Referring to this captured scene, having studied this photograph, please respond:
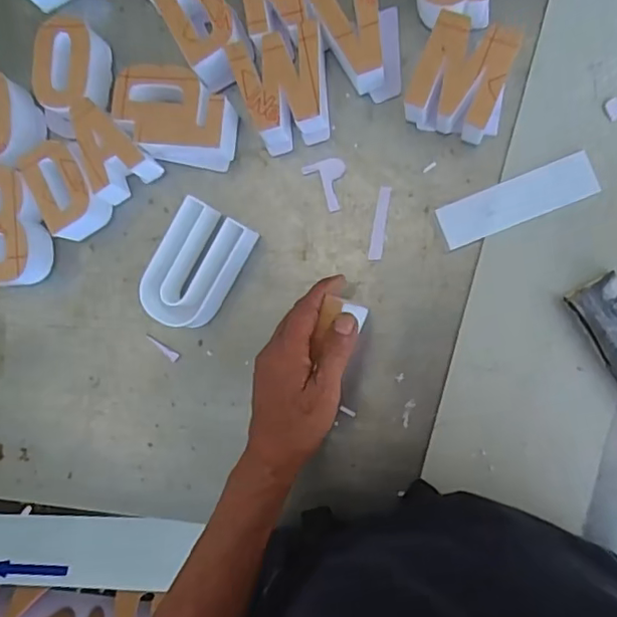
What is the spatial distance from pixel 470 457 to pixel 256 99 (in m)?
0.36

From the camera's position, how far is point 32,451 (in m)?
0.58

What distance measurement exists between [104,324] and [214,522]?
0.25m

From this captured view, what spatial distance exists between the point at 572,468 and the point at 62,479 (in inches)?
18.60

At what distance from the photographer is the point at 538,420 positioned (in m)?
0.50

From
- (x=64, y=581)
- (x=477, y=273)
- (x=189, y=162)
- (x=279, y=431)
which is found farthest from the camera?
(x=64, y=581)

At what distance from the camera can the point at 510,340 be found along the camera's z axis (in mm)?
508

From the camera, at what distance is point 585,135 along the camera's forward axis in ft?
1.64

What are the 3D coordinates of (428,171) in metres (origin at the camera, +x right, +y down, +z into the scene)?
(0.108, -0.123, 0.524)

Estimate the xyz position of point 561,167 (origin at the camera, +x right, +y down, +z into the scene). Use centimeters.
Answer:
(21.7, -12.1, 50.2)

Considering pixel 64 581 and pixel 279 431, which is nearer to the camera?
pixel 279 431

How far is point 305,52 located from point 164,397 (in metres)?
0.34

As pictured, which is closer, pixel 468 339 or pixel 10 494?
pixel 468 339

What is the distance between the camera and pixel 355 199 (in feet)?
1.76

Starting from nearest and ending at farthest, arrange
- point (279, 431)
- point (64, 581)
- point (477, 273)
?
point (279, 431)
point (477, 273)
point (64, 581)

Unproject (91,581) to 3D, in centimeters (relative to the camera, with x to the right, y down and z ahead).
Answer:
(-50.1, 63.1, 135.5)

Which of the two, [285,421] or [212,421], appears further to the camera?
[212,421]

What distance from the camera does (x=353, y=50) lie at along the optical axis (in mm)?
495

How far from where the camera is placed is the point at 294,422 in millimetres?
420

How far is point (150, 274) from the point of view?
0.53 meters

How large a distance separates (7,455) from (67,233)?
234 mm

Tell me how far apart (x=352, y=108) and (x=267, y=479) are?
1.106 ft

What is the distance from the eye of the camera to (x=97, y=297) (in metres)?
0.58
